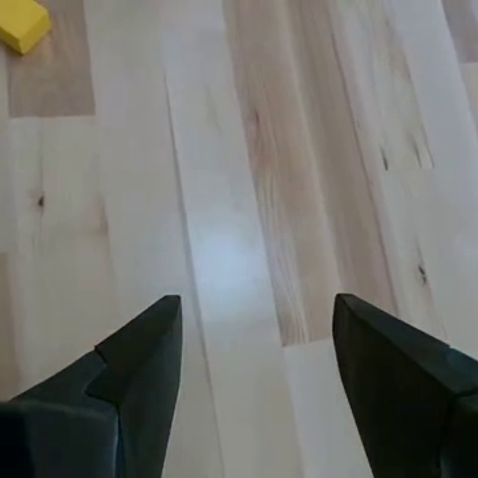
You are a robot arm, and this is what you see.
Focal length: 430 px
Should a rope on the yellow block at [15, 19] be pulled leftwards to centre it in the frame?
no
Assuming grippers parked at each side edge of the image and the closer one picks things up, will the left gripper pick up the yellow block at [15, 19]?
yes
